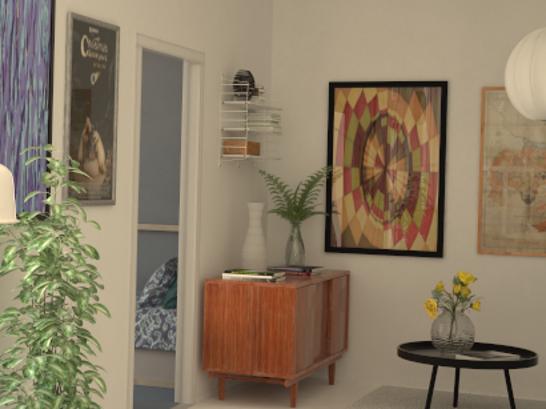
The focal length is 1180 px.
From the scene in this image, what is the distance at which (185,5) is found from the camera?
652cm

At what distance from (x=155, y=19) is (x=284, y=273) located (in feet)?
5.67

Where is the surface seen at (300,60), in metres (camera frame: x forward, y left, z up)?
(7.99, -0.18, 0.97)

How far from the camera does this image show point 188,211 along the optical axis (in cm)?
678

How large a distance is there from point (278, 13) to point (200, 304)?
224cm

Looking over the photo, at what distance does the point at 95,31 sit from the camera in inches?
213

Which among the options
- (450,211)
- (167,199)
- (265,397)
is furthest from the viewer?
(167,199)

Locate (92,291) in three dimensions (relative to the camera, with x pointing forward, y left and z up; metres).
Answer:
(4.56, 0.70, -0.34)

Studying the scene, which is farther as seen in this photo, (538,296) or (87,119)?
(538,296)

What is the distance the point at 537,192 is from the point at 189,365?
96.5 inches

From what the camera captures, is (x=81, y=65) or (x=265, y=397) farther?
(x=265, y=397)

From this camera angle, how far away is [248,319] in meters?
6.75

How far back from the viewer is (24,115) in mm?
4816

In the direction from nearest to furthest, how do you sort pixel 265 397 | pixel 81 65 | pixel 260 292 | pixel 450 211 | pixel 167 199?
pixel 81 65, pixel 260 292, pixel 265 397, pixel 450 211, pixel 167 199

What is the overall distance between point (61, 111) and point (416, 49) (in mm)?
3237

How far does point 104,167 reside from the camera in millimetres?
5565

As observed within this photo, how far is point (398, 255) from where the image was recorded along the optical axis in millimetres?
7779

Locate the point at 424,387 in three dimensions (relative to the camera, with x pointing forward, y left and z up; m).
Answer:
(7.75, -0.96, -1.17)

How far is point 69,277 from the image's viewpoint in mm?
4264

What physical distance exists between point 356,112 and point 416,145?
17.8 inches

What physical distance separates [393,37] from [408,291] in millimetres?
1649

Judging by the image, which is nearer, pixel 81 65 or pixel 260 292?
pixel 81 65

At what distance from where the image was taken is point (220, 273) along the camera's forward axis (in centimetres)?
720
